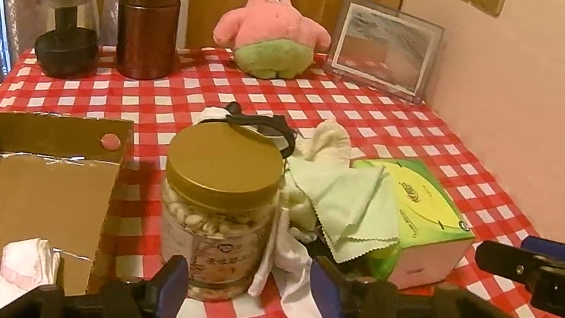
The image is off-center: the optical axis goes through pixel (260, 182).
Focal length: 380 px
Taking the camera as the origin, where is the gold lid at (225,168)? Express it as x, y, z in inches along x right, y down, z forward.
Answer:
(-0.7, -0.1, 11.1)
